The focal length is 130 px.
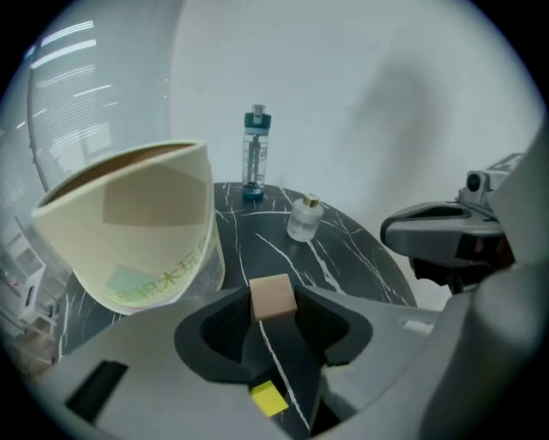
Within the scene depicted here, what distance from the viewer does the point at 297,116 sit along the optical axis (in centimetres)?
43.5

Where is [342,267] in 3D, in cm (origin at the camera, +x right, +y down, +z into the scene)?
(14.1, 9.7, 24.2)

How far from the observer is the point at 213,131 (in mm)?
628

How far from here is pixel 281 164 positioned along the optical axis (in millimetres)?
572

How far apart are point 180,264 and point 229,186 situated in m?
0.418

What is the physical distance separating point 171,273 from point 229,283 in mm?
123

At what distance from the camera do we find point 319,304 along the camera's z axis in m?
0.072

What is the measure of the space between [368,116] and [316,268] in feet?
1.757

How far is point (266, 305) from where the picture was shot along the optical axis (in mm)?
97

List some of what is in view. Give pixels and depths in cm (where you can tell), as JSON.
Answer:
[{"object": "yellow block", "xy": [268, 399]}, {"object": "container", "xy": [138, 224]}, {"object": "tan toy block", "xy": [273, 296], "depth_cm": 10.1}]

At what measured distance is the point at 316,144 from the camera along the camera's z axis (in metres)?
0.464

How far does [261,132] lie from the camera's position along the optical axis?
291 mm

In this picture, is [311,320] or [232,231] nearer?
[311,320]

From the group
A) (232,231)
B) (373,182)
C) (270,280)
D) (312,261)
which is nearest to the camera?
(270,280)

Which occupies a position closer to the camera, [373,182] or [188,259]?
[188,259]

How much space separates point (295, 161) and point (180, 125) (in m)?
0.933

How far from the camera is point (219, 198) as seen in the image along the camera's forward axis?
378mm

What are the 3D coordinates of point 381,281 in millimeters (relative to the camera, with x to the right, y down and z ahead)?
(232, 132, 219)
